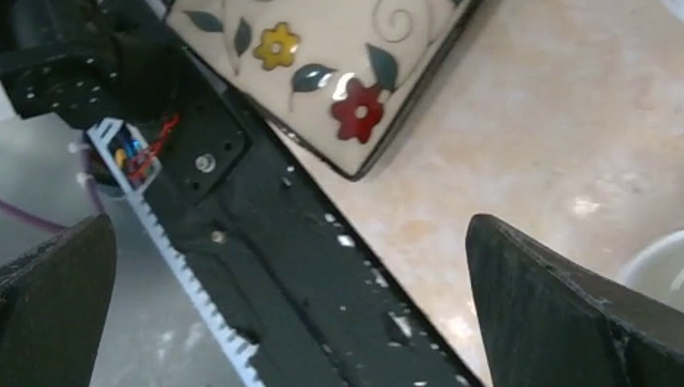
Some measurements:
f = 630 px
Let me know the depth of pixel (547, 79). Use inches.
Around 13.9 in.

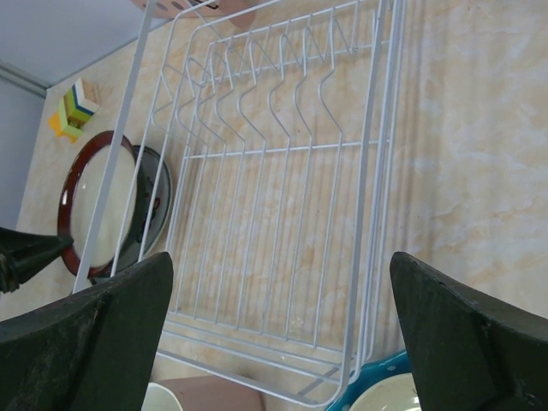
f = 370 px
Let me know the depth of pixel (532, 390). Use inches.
Around 2.4 in.

